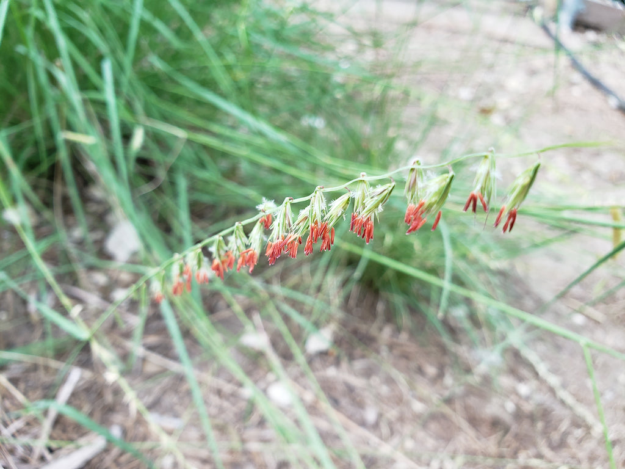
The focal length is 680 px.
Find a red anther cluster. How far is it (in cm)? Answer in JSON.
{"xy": [419, 217], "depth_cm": 24.6}
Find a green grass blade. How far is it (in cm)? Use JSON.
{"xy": [115, 122], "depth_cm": 37.4}
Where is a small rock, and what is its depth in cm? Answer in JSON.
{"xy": [122, 241], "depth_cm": 49.5}
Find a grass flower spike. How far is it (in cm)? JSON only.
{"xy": [332, 213], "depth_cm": 24.3}
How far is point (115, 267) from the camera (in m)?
0.472
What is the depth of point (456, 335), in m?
0.513
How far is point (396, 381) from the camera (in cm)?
46.9
